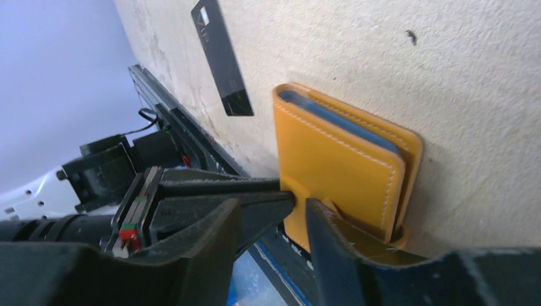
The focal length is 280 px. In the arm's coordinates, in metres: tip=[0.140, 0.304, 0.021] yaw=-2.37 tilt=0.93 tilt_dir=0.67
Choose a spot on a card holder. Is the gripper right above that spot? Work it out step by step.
Card holder: pixel (350, 154)
Going straight down, the gripper lands at: (315, 180)
Error right in the image ~ 0.028 m
Error up in the image ~ 0.048 m
Image right, in the arm's axes = (cos(yaw), sin(yaw)) = (cos(-2.37), sin(-2.37)) = (-0.717, -0.697)
Image up, in the arm's axes = (-sin(yaw), cos(yaw)) = (0.697, -0.717)
Move = error right * image right + error up * image up = 0.028 * (-0.717, -0.697) + 0.048 * (0.697, -0.717) = (0.013, -0.054) m
Target = tip + move = (0.140, 0.304) + (0.013, -0.054) = (0.153, 0.250) m
Length of the move = sqrt(0.013**2 + (-0.054)**2) = 0.056 m
Lined up (within 0.02 m)? 0.056 >= 0.02, so no
